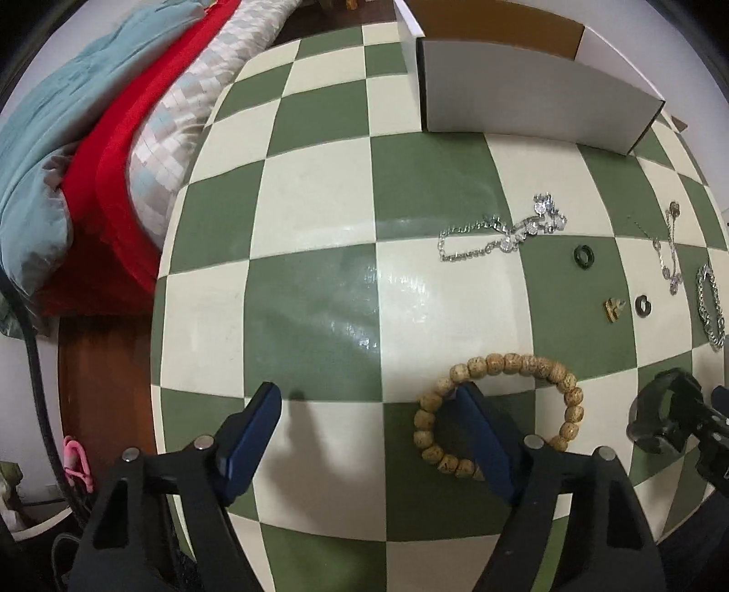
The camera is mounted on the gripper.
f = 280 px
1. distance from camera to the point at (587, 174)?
approx. 13.0 centimeters
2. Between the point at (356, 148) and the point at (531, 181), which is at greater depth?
the point at (356, 148)
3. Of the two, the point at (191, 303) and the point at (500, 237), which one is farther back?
the point at (191, 303)
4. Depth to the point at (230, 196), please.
approx. 17.1 centimeters
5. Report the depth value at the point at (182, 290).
approx. 16.2 centimeters
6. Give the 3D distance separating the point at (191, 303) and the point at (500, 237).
approx. 19.2 centimeters
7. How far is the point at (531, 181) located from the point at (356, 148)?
approx. 11.3 centimeters
